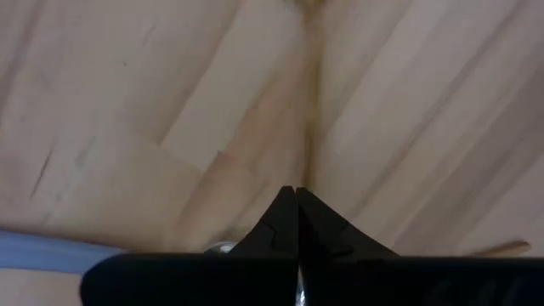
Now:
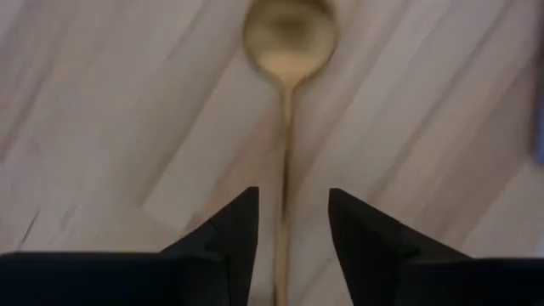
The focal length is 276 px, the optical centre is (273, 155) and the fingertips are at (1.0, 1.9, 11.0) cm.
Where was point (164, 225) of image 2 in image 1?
[183, 162]
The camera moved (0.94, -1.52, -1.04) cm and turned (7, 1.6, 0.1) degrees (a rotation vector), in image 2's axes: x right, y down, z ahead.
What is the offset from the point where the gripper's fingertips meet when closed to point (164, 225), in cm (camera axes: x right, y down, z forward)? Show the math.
Match in image 1: (183, 162)
Lens distortion: small
With the camera's turn undone = (183, 162) rotated by (-7, -1.6, -0.1) degrees = (173, 196)
Shift in y = 196 - 225 = -29 px
Pixels from centre = 196 - 155 = 41 px
Depth = (focal length · move down - pixels from centre · move ahead) / shift = (276 · (-1.52) - 41 · (-1.04)) / (-29) = (-419.52 - (-42.64)) / (-29) = -376.88 / (-29) = 13.0 cm
Right of the camera = (x - centre x) · depth / focal length = (164 - 273) · 13.0 / 276 = -5.1 cm
Down from the camera = (y - centre y) · depth / focal length = (225 - 155) · 13.0 / 276 = 3.3 cm
From the fingertips = (right, down, depth) - fingertips = (-5.1, 3.3, 13.0) - (1.0, 1.9, 11.0) = (-6.1, 1.4, 2.0) cm
Between the fingers? no
